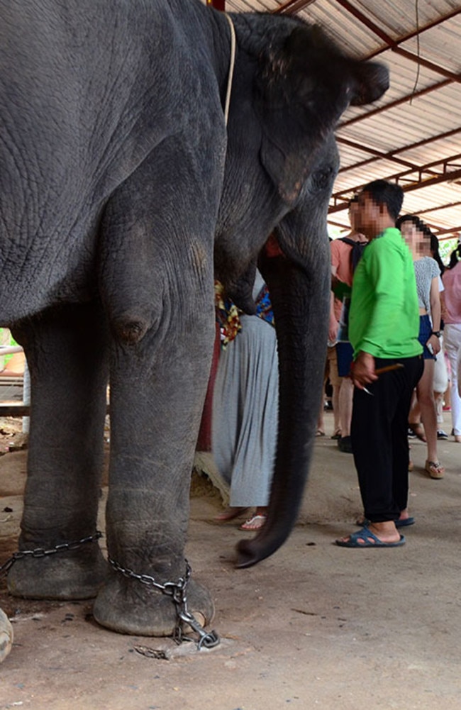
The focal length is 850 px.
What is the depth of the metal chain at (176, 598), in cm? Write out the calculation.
Endpoints: (109, 560), (219, 644)
Actual size ~ 44.0 cm
Size in pixels = sqrt((219 - 109)**2 + (644 - 560)**2) = 138 px
Depth = focal length * actual size / size in pixels = 850 * 44.0 / 138 = 271.0 cm
